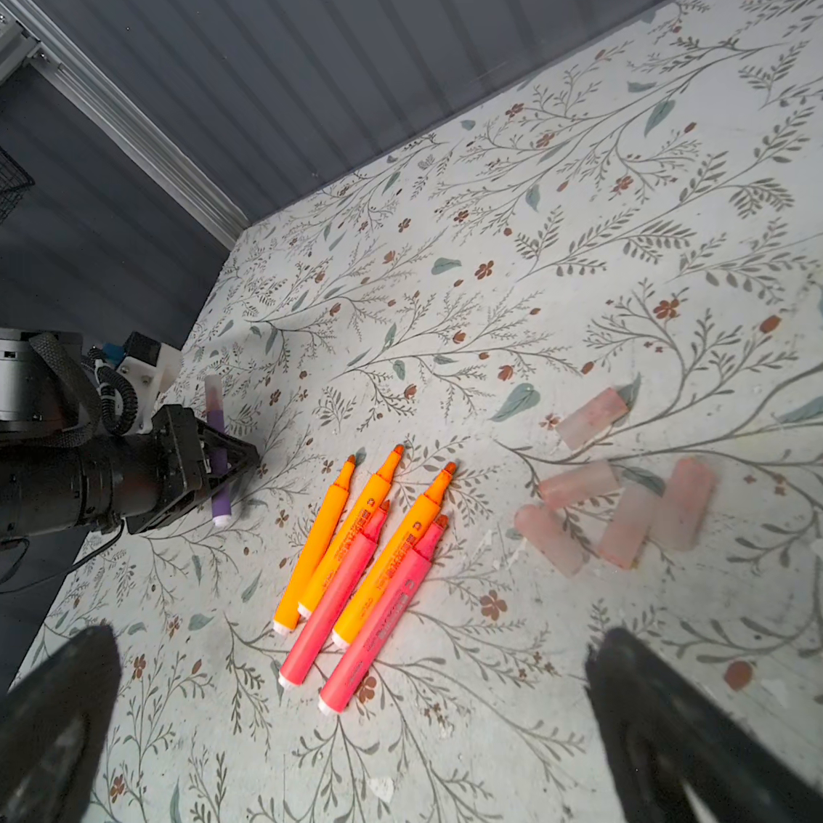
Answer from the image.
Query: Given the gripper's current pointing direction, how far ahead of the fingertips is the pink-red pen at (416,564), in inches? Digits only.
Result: 5.8
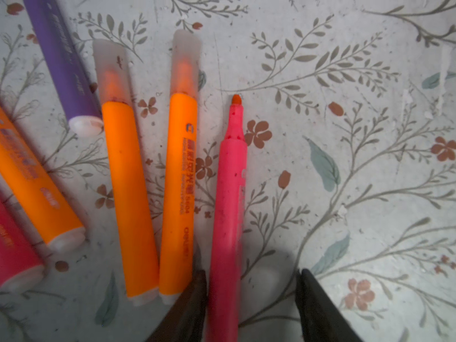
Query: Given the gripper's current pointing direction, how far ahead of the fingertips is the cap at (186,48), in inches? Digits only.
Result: 2.9
